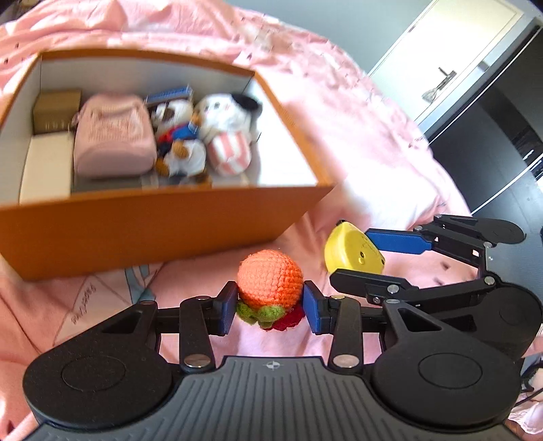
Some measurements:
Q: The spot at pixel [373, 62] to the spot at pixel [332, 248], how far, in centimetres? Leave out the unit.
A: 269.9
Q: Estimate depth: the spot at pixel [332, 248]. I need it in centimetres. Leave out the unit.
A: 18.0
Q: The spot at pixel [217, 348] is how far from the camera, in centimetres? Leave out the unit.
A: 20.8
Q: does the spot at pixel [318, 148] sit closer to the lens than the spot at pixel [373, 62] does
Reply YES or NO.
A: YES
